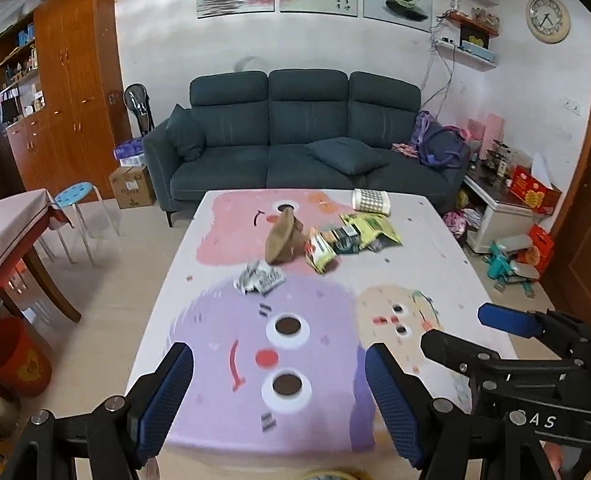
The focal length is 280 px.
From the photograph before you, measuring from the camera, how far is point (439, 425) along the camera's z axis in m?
0.063

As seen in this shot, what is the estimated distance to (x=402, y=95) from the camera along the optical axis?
1.867 m

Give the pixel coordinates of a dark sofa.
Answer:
(305,138)

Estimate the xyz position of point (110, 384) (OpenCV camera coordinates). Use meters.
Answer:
(-0.778, 0.589, 0.891)

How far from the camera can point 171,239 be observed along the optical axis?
168.0 centimetres

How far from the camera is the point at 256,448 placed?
27.2 centimetres

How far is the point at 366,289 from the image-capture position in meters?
0.493

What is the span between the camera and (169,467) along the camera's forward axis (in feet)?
2.163

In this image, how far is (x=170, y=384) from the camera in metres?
0.084

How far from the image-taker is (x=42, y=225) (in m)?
0.759

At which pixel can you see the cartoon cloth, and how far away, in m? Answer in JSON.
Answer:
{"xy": [314, 294], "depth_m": 0.480}

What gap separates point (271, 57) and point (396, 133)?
1119mm

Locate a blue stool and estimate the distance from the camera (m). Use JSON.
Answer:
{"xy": [73, 193], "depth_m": 1.321}

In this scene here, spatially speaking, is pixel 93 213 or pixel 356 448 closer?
pixel 356 448

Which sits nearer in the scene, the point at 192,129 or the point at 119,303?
the point at 119,303

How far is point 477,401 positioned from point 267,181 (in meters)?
1.583

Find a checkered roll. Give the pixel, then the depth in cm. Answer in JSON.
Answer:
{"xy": [370, 200], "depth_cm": 67.9}

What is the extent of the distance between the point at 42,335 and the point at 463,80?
360.3 cm

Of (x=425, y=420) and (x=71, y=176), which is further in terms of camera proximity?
(x=71, y=176)

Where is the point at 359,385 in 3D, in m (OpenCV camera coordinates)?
(0.092, 0.196, 0.345)

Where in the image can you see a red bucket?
(17, 359)

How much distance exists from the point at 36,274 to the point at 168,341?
1.083 meters

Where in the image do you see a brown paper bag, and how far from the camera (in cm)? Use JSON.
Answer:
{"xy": [284, 239], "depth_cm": 49.2}
